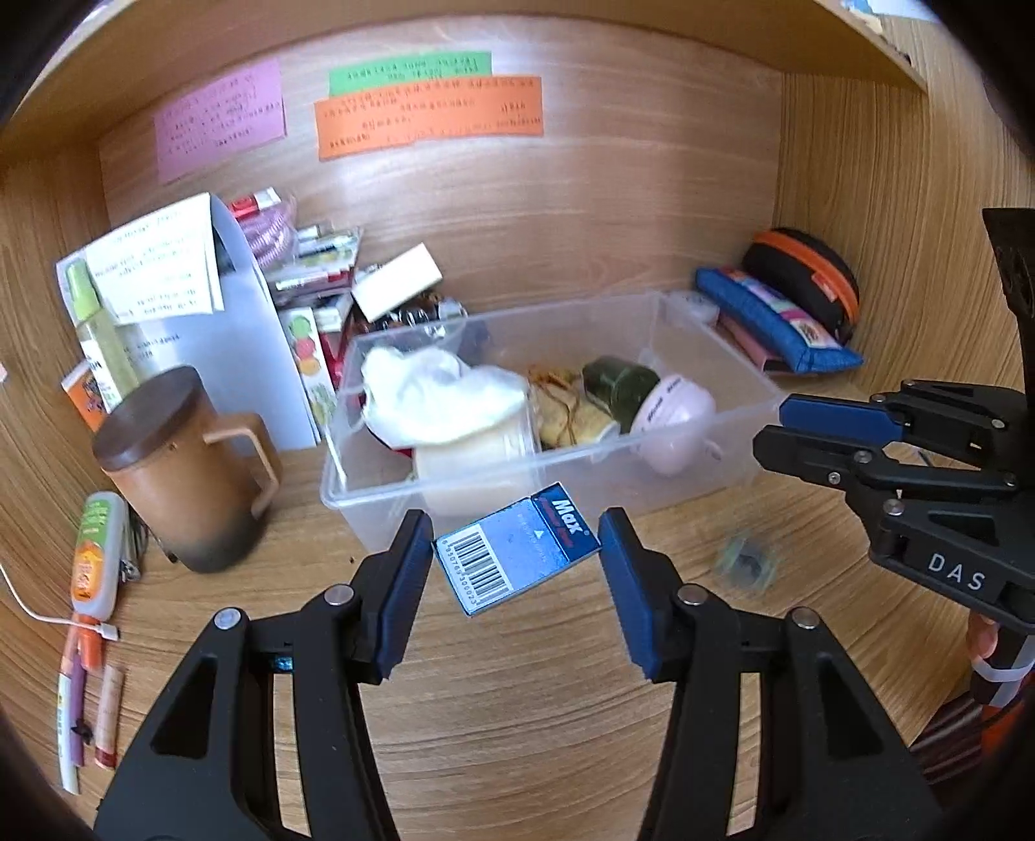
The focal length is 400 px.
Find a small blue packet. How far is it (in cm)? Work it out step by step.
Pixel: (493, 559)
Edges: (448, 579), (583, 517)
Size in the image = √((583 − 448)² + (579 − 517)²) = 149 px
Actual size ≈ 4.6 cm
Depth = focal length × actual size ÷ size in the image = 400 × 4.6 ÷ 149 = 12.3 cm
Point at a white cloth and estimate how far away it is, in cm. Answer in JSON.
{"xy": [425, 395], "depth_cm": 19.8}
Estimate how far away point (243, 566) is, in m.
0.21
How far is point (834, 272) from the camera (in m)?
0.29
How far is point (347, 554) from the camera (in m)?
0.22
